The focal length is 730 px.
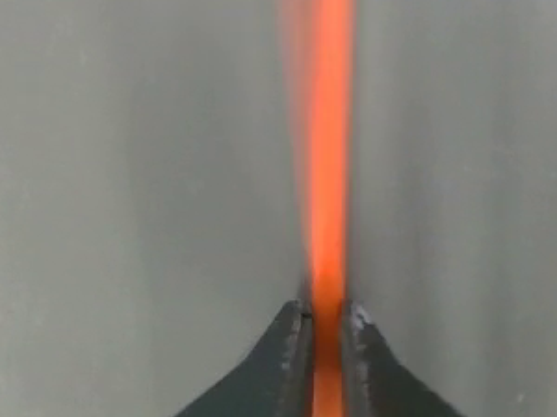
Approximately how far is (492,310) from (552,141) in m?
0.035

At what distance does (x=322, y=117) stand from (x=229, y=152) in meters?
0.019

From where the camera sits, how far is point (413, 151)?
137mm

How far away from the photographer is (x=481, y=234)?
0.140 metres

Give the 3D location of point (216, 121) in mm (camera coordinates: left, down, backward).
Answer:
(11, -16, -137)

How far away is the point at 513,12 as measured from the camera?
0.133m

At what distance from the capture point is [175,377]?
0.145m

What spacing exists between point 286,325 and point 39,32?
0.070 m

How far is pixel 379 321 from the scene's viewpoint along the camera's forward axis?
0.143 metres

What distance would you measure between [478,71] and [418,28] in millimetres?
14

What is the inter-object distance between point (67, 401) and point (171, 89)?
2.58 inches

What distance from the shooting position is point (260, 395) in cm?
9.5

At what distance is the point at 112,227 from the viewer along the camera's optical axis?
0.141 metres

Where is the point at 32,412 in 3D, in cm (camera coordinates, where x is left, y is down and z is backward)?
(4.9, 4.1, -14.7)

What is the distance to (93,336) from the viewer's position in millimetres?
144

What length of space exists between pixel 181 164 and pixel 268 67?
0.024 metres

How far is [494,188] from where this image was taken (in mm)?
138

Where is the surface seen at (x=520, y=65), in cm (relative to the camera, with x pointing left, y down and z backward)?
(-4.6, -2.7, -13.4)
